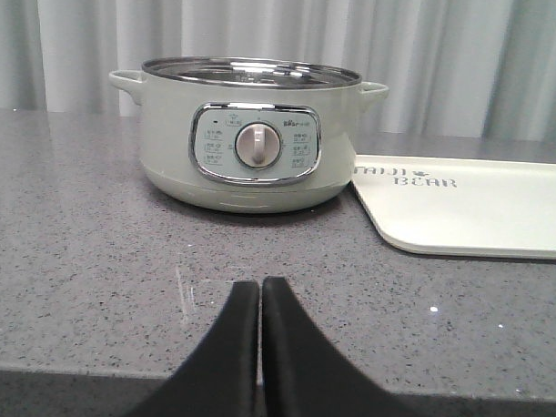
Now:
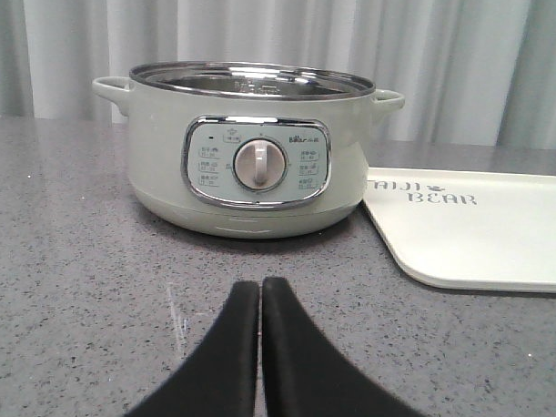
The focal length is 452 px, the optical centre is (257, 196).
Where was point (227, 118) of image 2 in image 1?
[229, 105]
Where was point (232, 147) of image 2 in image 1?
[234, 130]
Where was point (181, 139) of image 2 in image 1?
[189, 124]
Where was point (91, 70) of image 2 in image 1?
[100, 68]
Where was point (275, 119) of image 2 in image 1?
[271, 105]
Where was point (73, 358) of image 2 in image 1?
[100, 302]
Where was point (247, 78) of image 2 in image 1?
[247, 72]
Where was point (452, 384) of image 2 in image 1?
[419, 324]
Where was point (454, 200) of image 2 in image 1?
[436, 183]
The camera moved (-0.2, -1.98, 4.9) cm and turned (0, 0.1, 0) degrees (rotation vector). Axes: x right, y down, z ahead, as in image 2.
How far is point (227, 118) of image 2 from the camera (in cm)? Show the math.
Same point in image 1: (229, 105)
Lens distortion: small
With the camera's turn undone = (229, 105) rotated by (0, -0.1, 0) degrees = (228, 105)
Disparity in y = 105 - 118 = -13 px
Pixels from centre = 105 - 196 = -91 px
Depth = (focal length * move down - pixels from centre * move ahead) / disparity = (452 * (-1.98) - (-91) * 4.9) / (-13) = (-894.96 - (-445.9)) / (-13) = -449.06 / (-13) = 34.5 cm
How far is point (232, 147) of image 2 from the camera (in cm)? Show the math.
Same point in image 1: (234, 130)
Lens distortion: small
With the camera's turn undone = (234, 130) rotated by (0, -0.1, 0) degrees = (233, 130)
Disparity in y = 130 - 147 = -17 px
Pixels from centre = 130 - 196 = -66 px
Depth = (focal length * move down - pixels from centre * move ahead) / disparity = (452 * (-1.98) - (-66) * 4.9) / (-17) = (-894.96 - (-323.4)) / (-17) = -571.56 / (-17) = 33.6 cm
